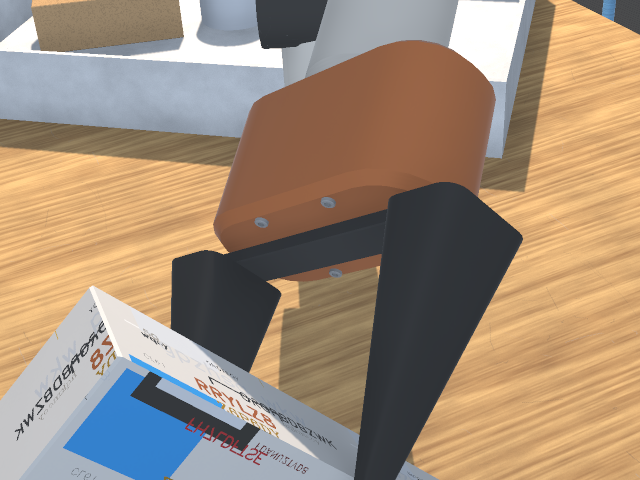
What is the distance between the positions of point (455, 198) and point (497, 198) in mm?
565

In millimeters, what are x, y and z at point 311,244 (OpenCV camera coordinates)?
(-3, 2, 359)

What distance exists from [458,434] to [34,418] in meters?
0.42

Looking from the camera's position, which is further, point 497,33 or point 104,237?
point 497,33

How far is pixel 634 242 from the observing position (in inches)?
31.24

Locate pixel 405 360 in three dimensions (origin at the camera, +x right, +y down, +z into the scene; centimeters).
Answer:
(2.5, 3.5, 29.3)

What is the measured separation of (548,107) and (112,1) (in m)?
0.49

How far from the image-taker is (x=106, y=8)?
1.13 metres

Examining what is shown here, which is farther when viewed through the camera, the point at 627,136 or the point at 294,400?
the point at 627,136

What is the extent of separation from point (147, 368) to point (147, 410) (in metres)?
0.01

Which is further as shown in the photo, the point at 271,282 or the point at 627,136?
the point at 627,136

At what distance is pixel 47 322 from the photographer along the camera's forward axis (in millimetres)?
750

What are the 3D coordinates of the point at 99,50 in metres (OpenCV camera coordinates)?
(-0.248, -0.213, 1.146)

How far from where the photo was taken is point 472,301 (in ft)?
1.01

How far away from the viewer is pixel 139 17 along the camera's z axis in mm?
1141

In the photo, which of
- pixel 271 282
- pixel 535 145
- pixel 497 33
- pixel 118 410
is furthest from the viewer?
pixel 497 33

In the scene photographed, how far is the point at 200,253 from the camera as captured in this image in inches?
15.11

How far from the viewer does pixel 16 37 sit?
1.19 m

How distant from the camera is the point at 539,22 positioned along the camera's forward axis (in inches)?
45.38

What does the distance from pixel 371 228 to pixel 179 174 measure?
23.54 inches

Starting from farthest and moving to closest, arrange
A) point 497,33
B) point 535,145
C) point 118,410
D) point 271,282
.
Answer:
point 497,33, point 535,145, point 271,282, point 118,410

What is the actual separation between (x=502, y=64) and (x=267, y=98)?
0.71 meters

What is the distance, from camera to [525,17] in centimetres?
104.3
